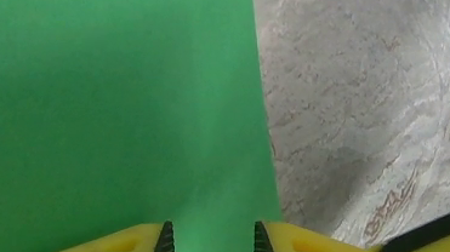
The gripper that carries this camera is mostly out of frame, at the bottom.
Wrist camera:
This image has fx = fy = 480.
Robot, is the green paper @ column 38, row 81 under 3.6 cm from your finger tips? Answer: No.
